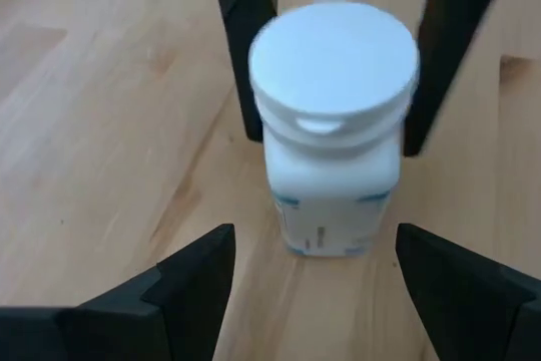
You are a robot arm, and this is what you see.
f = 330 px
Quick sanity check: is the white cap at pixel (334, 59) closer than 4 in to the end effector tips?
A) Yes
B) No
A) Yes
